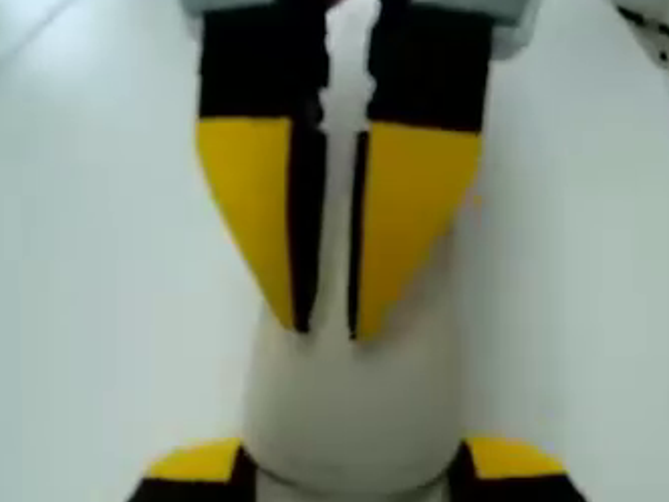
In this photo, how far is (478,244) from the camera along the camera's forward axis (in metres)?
0.155

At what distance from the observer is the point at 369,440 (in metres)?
0.094

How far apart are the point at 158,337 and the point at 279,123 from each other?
100 mm

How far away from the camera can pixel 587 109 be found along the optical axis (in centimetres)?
19.8

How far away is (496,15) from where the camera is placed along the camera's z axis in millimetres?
64

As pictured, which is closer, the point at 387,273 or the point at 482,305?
the point at 387,273

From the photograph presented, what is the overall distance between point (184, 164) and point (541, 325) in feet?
0.542

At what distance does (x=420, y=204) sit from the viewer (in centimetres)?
7.5

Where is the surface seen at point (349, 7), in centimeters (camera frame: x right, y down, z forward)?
(0.9, -16.9, 25.9)

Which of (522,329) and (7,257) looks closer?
(522,329)

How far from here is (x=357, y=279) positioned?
0.085 metres

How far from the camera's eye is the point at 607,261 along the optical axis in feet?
0.486

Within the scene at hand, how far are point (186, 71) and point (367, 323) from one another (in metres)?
0.209

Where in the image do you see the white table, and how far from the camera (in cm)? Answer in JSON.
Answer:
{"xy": [43, 301], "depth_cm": 15.0}

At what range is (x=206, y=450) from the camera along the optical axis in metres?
0.095

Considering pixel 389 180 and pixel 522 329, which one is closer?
pixel 389 180

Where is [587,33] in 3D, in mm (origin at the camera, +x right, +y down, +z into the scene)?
(190, -168, 248)

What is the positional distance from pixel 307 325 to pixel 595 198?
0.483 feet
